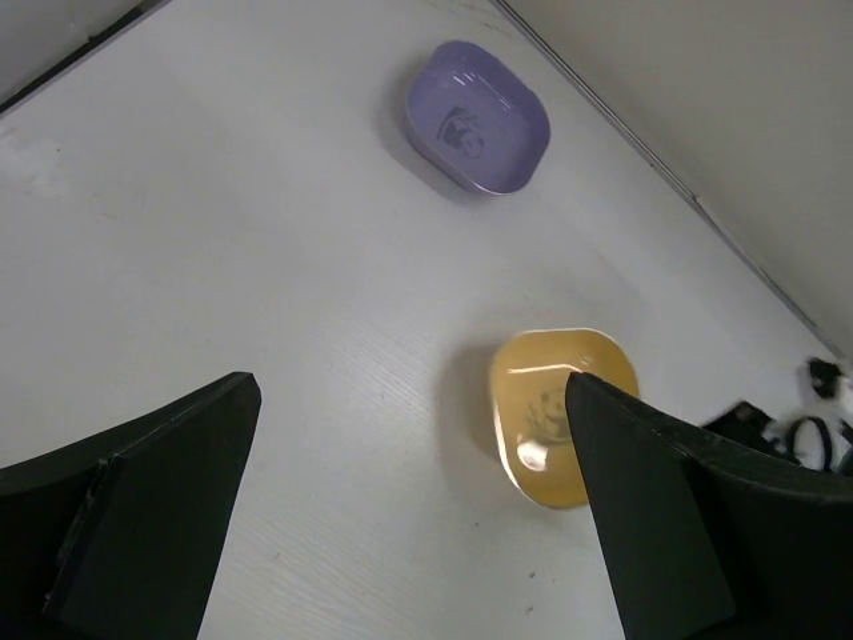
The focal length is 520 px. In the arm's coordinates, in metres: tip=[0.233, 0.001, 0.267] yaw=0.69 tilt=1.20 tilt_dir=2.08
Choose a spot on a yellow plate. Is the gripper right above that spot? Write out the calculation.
Yellow plate: pixel (531, 367)
Going straight down, the gripper lands at: (271, 438)
Offset right in the image ≈ 0.212 m
Offset up in the image ≈ 0.064 m
Image right, in the arm's axes = (cos(yaw), sin(yaw)) = (cos(0.69), sin(0.69)) = (0.771, 0.637)
Image up, in the arm's axes = (-sin(yaw), cos(yaw)) = (-0.637, 0.771)
Move = offset right * image right + offset up * image up = 0.212 * (0.771, 0.637) + 0.064 * (-0.637, 0.771) = (0.123, 0.184) m
Goal = tip + move = (0.233, 0.001) + (0.123, 0.184) = (0.356, 0.185) m
Distance to move = sqrt(0.123^2 + 0.184^2) = 0.221 m
Lined up (within 0.02 m)? 0.221 >= 0.02, so no
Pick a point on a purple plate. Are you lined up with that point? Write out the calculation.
Purple plate: pixel (477, 123)
Going straight down, the gripper lands at: (271, 438)
Offset right in the image ≈ 0.176 m
Offset up in the image ≈ 0.314 m
Image right, in the arm's axes = (cos(yaw), sin(yaw)) = (cos(0.69), sin(0.69)) = (0.771, 0.637)
Image up, in the arm's axes = (-sin(yaw), cos(yaw)) = (-0.637, 0.771)
Move = offset right * image right + offset up * image up = 0.176 * (0.771, 0.637) + 0.314 * (-0.637, 0.771) = (-0.064, 0.354) m
Goal = tip + move = (0.233, 0.001) + (-0.064, 0.354) = (0.169, 0.355) m
Distance to move = sqrt((-0.064)^2 + 0.354^2) = 0.360 m
Lined up (within 0.02 m)? 0.360 >= 0.02, so no
